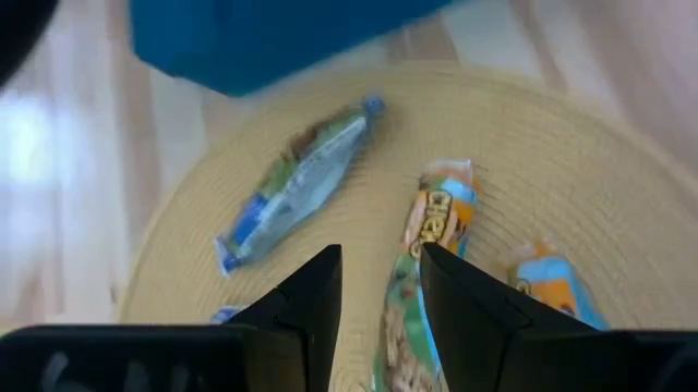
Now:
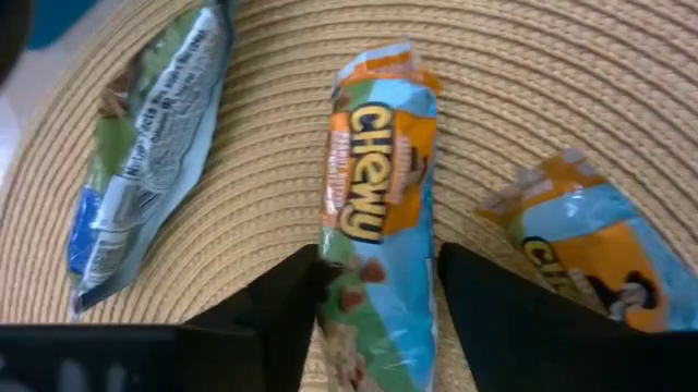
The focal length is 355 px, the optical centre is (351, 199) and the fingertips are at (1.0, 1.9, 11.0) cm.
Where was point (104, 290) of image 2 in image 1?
[246, 259]
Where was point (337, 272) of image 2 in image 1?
[403, 277]
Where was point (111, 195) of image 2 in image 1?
[272, 204]
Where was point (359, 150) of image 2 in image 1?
[429, 213]
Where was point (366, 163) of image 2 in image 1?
[432, 221]
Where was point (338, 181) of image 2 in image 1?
[414, 226]
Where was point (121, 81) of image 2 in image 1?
[301, 141]
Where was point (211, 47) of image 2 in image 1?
[356, 135]
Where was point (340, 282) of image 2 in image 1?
[403, 282]
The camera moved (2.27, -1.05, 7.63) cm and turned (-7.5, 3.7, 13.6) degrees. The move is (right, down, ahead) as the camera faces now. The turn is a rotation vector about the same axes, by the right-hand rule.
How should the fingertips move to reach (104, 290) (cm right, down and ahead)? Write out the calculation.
Same point in image 1: (246, 259)
Lens distortion: small
Corrected for the turn = (246, 259) rotated by (7.5, -3.7, -13.6) degrees = (235, 239)
Parallax in x = 235 - 104 = 131 px
Pixels from centre = 235 - 351 = -116 px
Depth = (focal length · move right - pixels from centre · move ahead) / parallax = (355 · 2.27 - (-116) · 7.63) / 131 = (805.85 - (-885.08)) / 131 = 1690.93 / 131 = 12.9 cm
Right of the camera = (x - centre x) · depth / focal length = (104 - 351) · 12.9 / 355 = -9.0 cm
Down from the camera = (y - centre y) · depth / focal length = (290 - 199) · 12.9 / 355 = 3.3 cm
From the fingertips = (right, down, depth) - fingertips = (-9.0, 3.3, 12.9) - (1.0, 1.9, 11.0) = (-10.0, 1.4, 1.9) cm
Is that point where the fingertips would close? no
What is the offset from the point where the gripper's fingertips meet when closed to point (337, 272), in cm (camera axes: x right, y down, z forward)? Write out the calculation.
Same point in image 1: (403, 277)
Lens distortion: small
Corrected for the turn = (403, 277) rotated by (7.5, -3.7, -13.6) degrees = (390, 218)
Parallax in y = 218 - 272 = -54 px
Pixels from centre = 218 - 199 = 19 px
Depth = (focal length · move down - pixels from centre · move ahead) / parallax = (355 · (-1.05) - 19 · 7.63) / (-54) = (-372.75 - 144.97) / (-54) = -517.72 / (-54) = 9.6 cm
Right of the camera = (x - centre x) · depth / focal length = (337 - 351) · 9.6 / 355 = -0.4 cm
Down from the camera = (y - centre y) · depth / focal length = (272 - 199) · 9.6 / 355 = 2.0 cm
From the fingertips = (right, down, depth) - fingertips = (-0.4, 2.0, 9.6) - (1.0, 1.9, 11.0) = (-1.4, 0.1, -1.4) cm
Is that point where the fingertips would close? yes
